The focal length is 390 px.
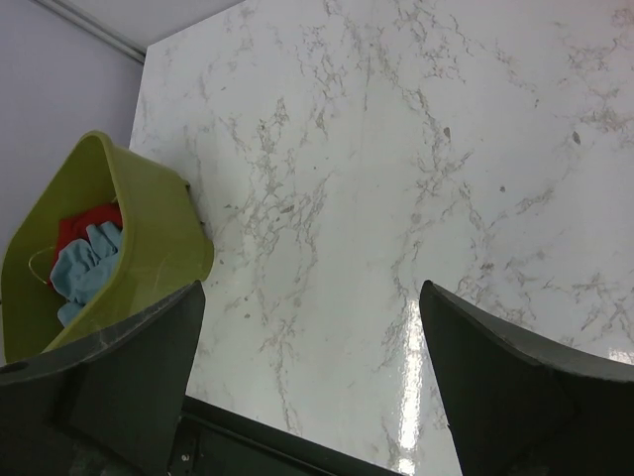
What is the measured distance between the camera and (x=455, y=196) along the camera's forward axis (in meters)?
0.431

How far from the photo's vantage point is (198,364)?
613mm

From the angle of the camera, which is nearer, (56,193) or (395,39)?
(395,39)

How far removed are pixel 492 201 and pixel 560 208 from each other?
0.204 feet

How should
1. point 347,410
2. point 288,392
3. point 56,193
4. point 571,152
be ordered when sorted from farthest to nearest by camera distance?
point 56,193
point 288,392
point 347,410
point 571,152

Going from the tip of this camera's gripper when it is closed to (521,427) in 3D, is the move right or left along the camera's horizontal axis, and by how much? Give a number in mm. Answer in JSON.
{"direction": "right", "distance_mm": 44}

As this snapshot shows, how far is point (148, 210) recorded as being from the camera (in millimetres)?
536

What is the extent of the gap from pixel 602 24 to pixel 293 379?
0.521m

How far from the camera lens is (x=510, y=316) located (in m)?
0.380

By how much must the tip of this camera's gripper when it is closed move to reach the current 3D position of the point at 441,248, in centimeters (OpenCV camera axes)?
(14.2, -1.0, 28.2)

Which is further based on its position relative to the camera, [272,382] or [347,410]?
[272,382]

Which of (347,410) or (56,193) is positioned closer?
(347,410)

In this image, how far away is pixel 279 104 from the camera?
0.611 m

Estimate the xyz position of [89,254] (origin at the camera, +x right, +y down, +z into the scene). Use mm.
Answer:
(-402, 27, 686)

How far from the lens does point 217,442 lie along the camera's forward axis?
0.560 m

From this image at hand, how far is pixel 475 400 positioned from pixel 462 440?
19 millimetres

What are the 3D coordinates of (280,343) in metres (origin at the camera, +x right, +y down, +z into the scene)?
(-0.047, 0.143, 0.531)

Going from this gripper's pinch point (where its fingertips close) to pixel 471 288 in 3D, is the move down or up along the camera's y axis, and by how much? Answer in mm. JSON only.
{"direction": "down", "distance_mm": 31}

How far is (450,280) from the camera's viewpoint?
419mm

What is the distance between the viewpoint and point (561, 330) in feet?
1.163

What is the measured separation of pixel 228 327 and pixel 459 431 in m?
0.515

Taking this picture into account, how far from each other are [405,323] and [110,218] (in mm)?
554

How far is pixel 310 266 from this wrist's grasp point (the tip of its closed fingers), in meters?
0.376

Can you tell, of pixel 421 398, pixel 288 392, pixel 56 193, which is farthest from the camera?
pixel 56 193

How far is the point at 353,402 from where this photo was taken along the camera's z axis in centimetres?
45.7

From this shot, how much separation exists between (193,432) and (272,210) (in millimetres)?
361

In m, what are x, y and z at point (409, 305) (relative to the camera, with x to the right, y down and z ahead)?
(0.107, 0.076, 0.439)
